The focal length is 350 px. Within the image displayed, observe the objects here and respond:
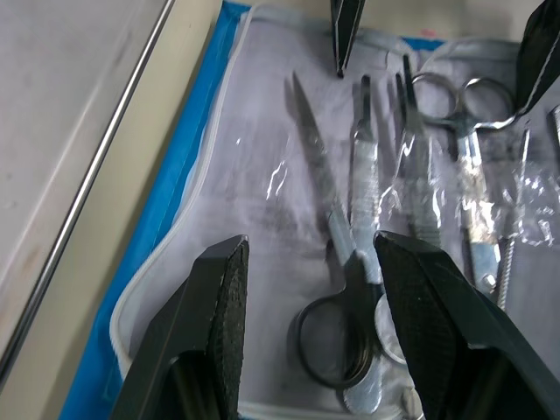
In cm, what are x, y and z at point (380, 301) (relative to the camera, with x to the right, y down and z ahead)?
(3.0, 2.8, 10.5)

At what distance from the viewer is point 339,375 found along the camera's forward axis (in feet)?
0.32

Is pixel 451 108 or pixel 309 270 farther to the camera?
pixel 451 108

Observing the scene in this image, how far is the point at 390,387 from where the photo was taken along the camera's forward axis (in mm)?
96

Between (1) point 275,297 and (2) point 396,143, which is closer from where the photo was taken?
(1) point 275,297

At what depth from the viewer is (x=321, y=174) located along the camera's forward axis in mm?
124

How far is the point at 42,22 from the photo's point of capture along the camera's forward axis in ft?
0.53

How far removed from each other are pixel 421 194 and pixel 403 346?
0.197 feet

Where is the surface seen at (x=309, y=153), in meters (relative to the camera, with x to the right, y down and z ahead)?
(0.010, -0.021, 0.128)

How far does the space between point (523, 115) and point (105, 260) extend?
6.61 inches

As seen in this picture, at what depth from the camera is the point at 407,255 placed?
78 millimetres

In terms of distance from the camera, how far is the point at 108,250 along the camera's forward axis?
11.3 centimetres

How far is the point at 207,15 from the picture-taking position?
0.16 m

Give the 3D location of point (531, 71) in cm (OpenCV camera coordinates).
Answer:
(10.0, -5.5, 13.5)

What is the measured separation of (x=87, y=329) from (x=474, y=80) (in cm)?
17.3

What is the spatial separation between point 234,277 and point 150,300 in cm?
3.8

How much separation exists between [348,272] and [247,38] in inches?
4.43

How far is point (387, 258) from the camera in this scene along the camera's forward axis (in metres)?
0.09

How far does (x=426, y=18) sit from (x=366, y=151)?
0.09 metres

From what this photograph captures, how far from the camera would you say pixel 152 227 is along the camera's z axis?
116 millimetres
